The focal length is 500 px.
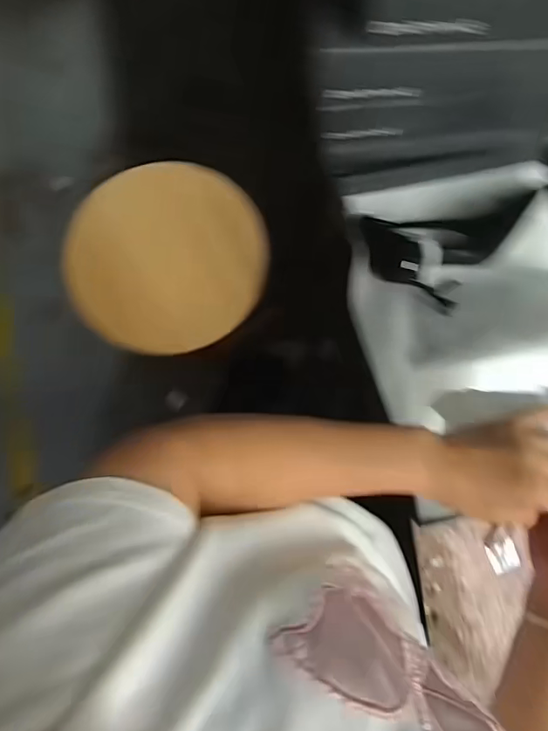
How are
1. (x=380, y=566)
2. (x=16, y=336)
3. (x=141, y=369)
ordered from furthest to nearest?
(x=16, y=336)
(x=141, y=369)
(x=380, y=566)

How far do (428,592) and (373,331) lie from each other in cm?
35.4

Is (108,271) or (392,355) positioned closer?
(392,355)

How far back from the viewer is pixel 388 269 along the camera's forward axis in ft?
1.95

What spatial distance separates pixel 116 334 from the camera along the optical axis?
2.645 ft

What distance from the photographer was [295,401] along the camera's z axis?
36.21 inches

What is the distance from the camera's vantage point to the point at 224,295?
78.6cm

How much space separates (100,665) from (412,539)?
0.52 m

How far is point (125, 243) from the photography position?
30.21 inches

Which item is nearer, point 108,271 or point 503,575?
point 503,575

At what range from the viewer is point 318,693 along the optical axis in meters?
0.24

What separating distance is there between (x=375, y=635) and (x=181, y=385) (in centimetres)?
104.8

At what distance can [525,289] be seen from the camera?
56.4cm

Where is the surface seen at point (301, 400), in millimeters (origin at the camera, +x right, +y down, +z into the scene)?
(54, 56, 912)

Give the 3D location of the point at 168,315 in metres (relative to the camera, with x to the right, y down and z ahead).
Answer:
(-0.159, -0.084, 0.802)

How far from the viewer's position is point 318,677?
250 mm

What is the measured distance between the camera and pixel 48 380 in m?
1.32

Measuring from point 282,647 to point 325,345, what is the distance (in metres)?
0.64

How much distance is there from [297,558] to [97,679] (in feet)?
0.47

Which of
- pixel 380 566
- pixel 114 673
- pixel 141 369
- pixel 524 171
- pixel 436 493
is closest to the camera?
pixel 114 673

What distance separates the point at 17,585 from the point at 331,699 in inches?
5.67

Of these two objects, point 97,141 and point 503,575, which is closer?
point 503,575

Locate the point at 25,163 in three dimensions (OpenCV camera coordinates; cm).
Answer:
(-61.8, -52.0, 130.2)
